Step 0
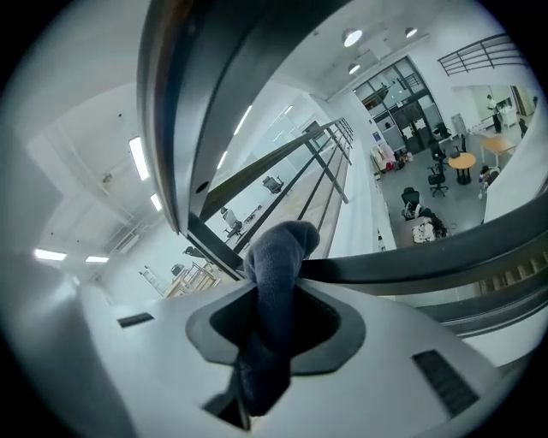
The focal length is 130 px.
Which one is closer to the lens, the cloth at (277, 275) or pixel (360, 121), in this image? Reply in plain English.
That would be the cloth at (277, 275).
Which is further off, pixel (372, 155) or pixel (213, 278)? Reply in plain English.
It's pixel (372, 155).
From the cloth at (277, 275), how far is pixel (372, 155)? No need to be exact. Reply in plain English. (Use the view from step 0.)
~8.3 m
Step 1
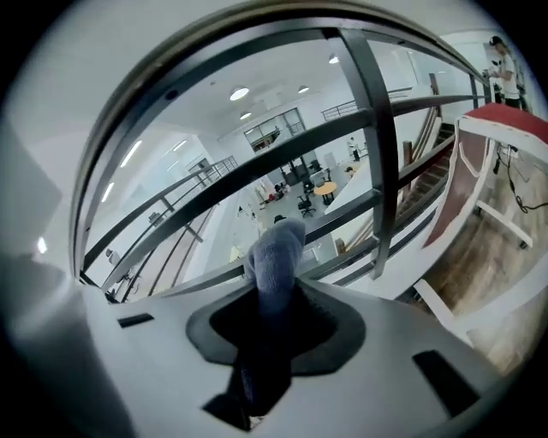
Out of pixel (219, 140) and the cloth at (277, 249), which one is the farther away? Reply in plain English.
Pixel (219, 140), by depth.
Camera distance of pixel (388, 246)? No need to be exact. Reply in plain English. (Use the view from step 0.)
Pixel (388, 246) sits about 2.7 m away.
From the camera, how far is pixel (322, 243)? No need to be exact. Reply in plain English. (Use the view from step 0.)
Approximately 1.0 m.
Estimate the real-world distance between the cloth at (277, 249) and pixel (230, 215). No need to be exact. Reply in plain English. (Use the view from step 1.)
I get 2.8 m.
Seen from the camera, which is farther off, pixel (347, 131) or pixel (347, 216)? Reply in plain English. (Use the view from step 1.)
It would be pixel (347, 216).
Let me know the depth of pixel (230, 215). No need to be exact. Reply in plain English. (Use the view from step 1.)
About 2.7 m.
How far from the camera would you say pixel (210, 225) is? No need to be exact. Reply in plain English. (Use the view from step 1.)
It's roughly 2.2 m from the lens.
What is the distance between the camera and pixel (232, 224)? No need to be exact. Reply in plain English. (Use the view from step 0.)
It's about 4.1 m away.
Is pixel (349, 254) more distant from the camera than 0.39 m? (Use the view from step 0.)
yes
